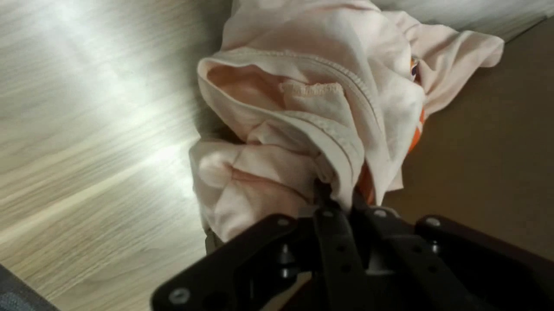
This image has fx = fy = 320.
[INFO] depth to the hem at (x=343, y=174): 14.0 cm
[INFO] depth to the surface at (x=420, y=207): 19.6 cm
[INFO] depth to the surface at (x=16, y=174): 26.0 cm
